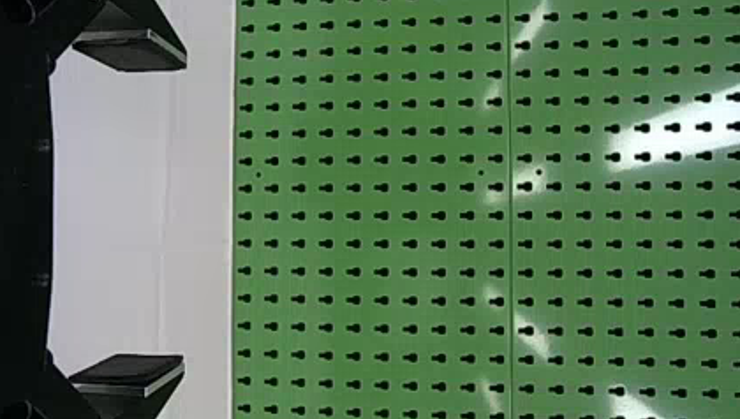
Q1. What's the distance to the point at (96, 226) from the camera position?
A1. Roughly 39.0cm from the viewpoint.

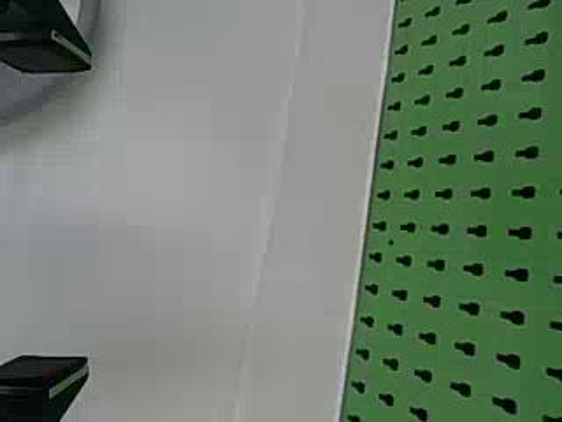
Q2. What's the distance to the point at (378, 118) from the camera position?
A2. Roughly 65.3cm from the viewpoint.

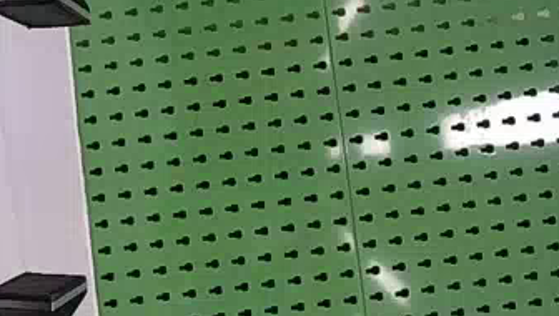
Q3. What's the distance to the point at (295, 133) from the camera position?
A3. Roughly 63.2cm from the viewpoint.

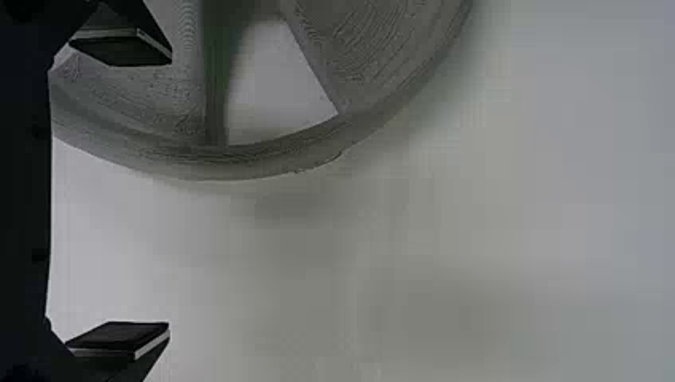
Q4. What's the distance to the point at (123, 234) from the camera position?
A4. Roughly 20.3cm from the viewpoint.

